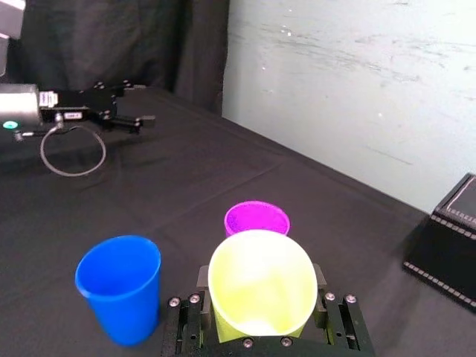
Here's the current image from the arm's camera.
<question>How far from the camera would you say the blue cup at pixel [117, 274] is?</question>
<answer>around 27.1 centimeters</answer>
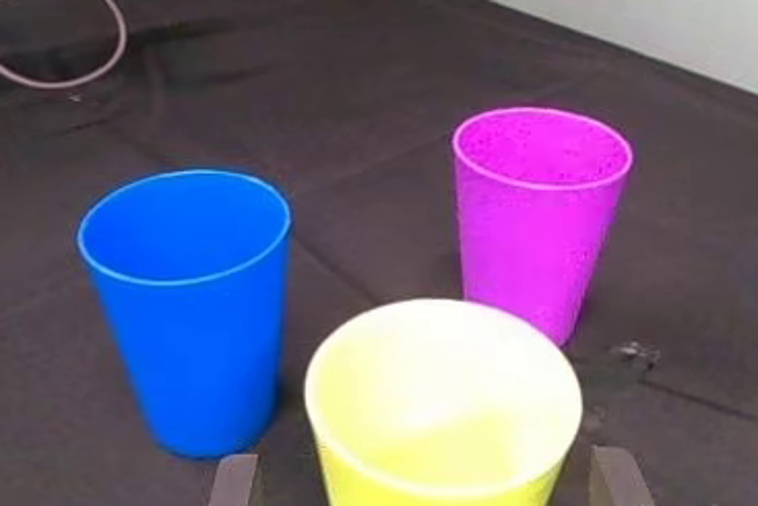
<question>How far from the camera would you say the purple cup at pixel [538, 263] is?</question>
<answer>around 28.6 centimeters</answer>
